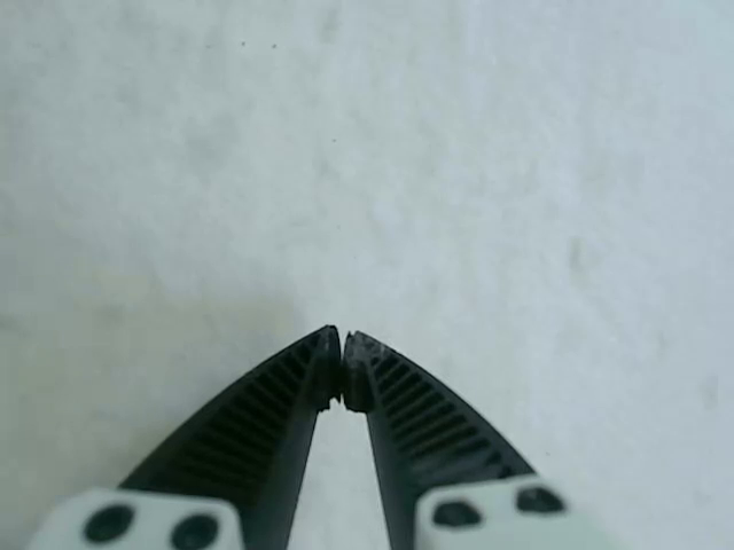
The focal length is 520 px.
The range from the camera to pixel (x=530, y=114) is 19 cm.
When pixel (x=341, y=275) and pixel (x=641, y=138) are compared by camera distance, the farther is pixel (x=641, y=138).
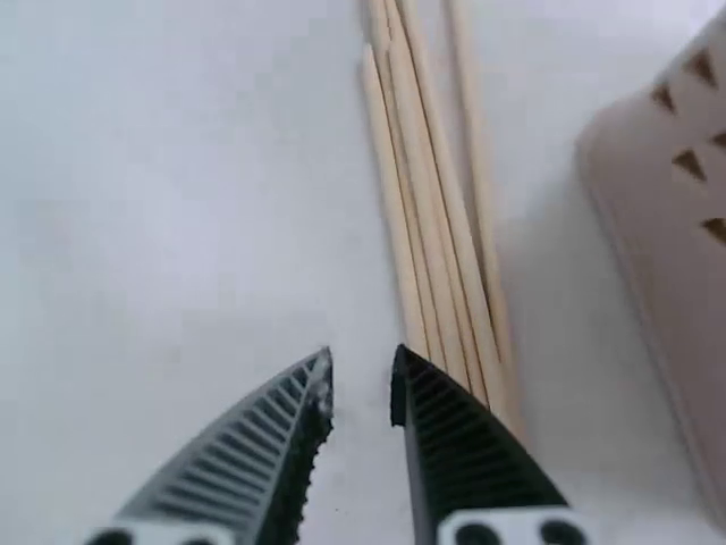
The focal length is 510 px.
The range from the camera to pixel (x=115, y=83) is 20 cm.
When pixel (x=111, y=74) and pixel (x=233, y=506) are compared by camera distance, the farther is pixel (x=111, y=74).
